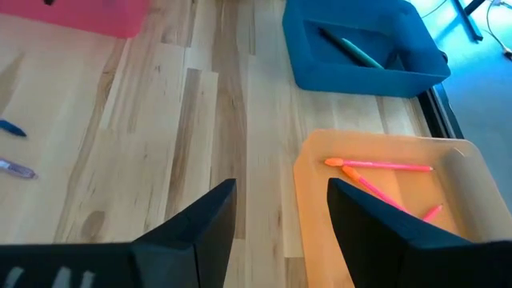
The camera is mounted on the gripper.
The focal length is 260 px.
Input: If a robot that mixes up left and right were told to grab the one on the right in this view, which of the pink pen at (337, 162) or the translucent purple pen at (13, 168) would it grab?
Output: the translucent purple pen
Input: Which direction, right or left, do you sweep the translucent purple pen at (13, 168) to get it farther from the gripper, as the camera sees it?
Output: left
